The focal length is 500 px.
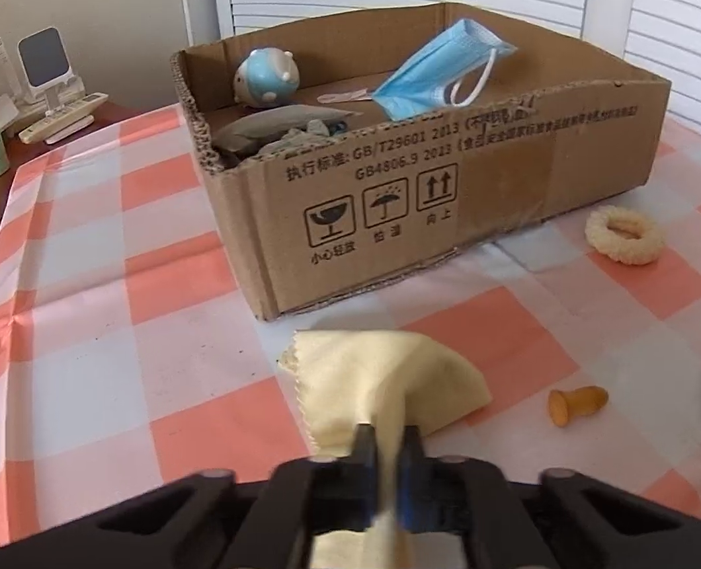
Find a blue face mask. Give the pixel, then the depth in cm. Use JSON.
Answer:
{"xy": [442, 75], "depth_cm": 27.7}

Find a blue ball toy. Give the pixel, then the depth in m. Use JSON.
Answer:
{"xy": [266, 78], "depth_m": 0.329}

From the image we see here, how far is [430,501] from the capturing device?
9.4 centimetres

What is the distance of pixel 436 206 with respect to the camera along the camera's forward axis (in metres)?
0.21

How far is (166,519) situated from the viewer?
7.6 cm

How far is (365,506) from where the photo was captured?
0.09 metres

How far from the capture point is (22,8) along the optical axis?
1.985 feet

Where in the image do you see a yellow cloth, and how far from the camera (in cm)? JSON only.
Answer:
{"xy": [389, 379], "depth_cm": 15.2}

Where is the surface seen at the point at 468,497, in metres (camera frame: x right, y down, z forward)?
(0.021, 0.039, 0.082)

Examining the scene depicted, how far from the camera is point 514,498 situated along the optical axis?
0.260 ft

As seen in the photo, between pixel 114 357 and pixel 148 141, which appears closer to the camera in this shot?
pixel 114 357

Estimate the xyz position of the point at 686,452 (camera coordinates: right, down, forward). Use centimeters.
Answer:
(12.5, 6.1, 14.5)

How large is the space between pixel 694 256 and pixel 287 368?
22.5 centimetres

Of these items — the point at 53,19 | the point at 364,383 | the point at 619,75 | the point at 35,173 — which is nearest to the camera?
the point at 364,383

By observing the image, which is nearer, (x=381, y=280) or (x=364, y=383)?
(x=364, y=383)

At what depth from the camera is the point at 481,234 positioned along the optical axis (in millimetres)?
232

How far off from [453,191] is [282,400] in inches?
4.38

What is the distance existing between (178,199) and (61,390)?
0.478 feet

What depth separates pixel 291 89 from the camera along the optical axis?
342mm

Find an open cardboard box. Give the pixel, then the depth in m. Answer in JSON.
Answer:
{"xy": [461, 187], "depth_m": 0.206}

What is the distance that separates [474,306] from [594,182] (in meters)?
0.11
